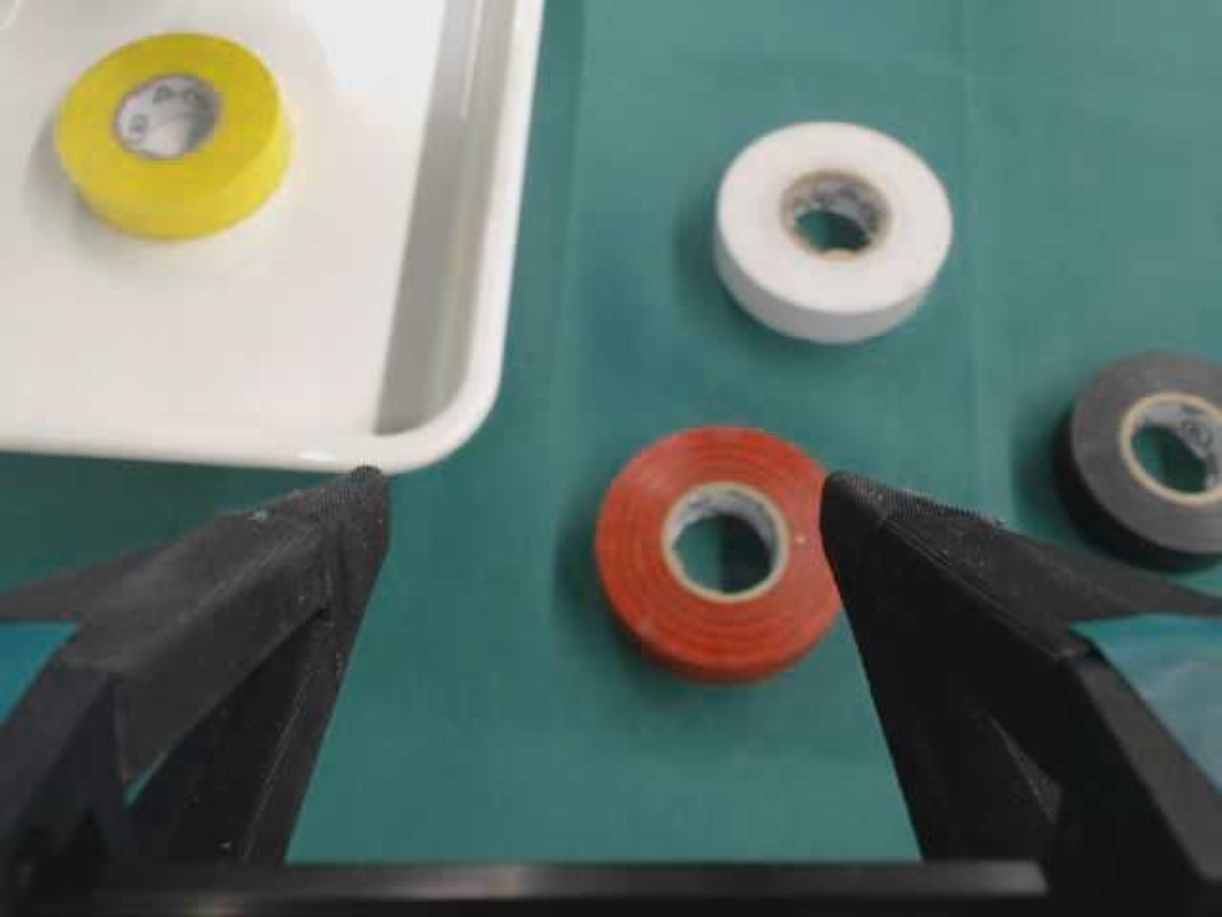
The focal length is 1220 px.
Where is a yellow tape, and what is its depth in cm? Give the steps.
Pixel: (172, 138)
Endpoints: (66, 171), (279, 104)
Span in pixels = sqrt((279 - 66)^2 + (171 - 104)^2) = 223 px
Physical span ≈ 7.3 cm
Distance = focal length * physical span / span in pixels = 1220 * 7.3 / 223 = 39.9 cm
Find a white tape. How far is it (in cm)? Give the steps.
Pixel: (833, 291)
Endpoints: (719, 204), (945, 261)
Span in pixels = sqrt((945 - 719)^2 + (261 - 204)^2) = 233 px
Physical span ≈ 7.5 cm
Distance = focal length * physical span / span in pixels = 1220 * 7.5 / 233 = 39.3 cm
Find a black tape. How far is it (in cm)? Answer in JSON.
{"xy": [1152, 524], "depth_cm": 35.4}
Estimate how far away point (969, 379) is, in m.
0.396
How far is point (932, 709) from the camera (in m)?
0.134
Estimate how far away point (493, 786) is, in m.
0.339
